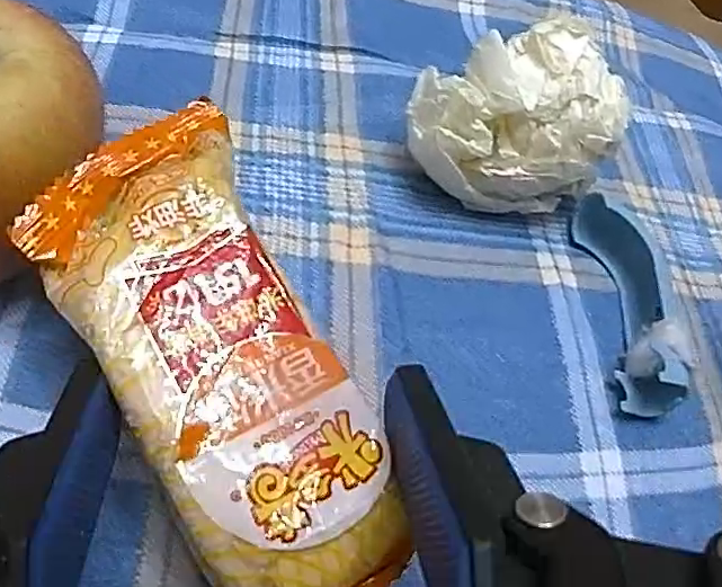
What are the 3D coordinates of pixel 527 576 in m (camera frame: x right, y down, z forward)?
(0.021, 0.034, 0.077)

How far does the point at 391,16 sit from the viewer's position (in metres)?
0.27

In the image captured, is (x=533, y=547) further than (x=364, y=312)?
No

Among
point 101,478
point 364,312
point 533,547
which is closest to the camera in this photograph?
point 533,547

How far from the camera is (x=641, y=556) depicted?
3.13 inches

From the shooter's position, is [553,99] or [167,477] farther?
[553,99]

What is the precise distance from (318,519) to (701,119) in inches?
10.18

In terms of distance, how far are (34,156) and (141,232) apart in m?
0.03

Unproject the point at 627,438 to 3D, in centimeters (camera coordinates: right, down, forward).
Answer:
(7.2, 4.0, 17.3)

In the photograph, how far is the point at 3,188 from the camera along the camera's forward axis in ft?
0.39

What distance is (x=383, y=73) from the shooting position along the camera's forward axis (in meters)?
0.24

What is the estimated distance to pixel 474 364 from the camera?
0.18 m

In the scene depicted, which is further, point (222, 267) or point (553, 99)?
point (553, 99)

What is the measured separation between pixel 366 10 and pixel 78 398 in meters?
0.22

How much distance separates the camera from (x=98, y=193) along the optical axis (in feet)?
0.39

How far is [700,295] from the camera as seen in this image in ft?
0.71

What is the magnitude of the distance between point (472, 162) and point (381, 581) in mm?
121

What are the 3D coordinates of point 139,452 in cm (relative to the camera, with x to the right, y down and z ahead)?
(-4.5, 3.4, 13.8)

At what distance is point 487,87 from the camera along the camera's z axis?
183 mm

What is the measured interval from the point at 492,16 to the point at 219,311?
0.771ft

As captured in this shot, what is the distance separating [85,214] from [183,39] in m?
0.13

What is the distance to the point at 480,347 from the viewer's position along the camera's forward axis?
0.18m

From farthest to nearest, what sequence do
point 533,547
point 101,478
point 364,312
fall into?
1. point 364,312
2. point 101,478
3. point 533,547
